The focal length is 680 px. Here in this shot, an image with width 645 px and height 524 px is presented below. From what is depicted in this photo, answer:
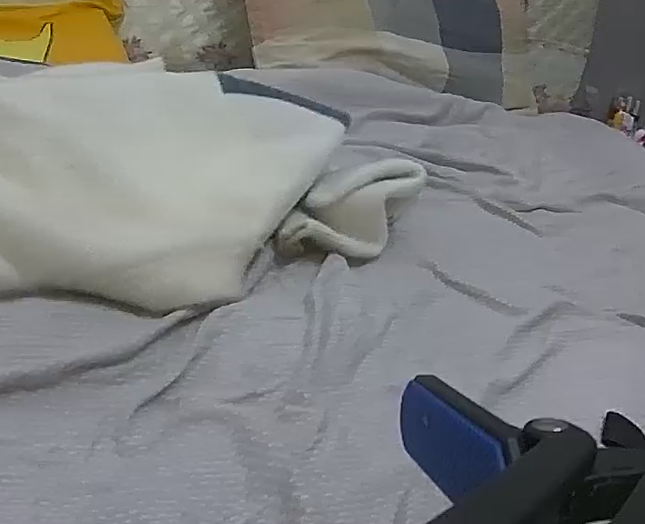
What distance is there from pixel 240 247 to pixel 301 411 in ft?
0.555

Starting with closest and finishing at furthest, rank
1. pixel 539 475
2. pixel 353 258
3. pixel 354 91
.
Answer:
pixel 539 475
pixel 353 258
pixel 354 91

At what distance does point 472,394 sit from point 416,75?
0.895m

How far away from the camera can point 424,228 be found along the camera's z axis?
723 mm

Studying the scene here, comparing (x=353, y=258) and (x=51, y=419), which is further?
(x=353, y=258)

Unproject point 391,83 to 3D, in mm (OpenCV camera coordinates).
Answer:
(117, -283, 1064)

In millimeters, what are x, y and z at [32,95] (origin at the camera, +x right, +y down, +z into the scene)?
(-244, -142, 528)

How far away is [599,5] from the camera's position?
64.28 inches

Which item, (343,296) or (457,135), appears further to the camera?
(457,135)

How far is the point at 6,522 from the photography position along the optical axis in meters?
0.287

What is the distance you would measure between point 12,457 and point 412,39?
1.110 m

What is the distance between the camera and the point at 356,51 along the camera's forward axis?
1157 millimetres

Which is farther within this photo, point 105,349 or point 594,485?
point 105,349

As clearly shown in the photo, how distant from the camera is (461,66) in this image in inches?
51.44

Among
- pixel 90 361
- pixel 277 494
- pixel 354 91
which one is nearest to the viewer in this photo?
pixel 277 494

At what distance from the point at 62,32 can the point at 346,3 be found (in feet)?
1.692

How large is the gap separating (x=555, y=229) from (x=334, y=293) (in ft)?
1.342

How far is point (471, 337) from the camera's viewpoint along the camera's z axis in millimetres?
548

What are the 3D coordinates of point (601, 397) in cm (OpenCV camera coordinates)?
(22.0, 10.4, 49.0)

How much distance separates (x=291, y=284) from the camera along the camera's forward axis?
563 mm

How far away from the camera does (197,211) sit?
0.553m

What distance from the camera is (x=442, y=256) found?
2.196ft

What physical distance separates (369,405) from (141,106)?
1.189 feet
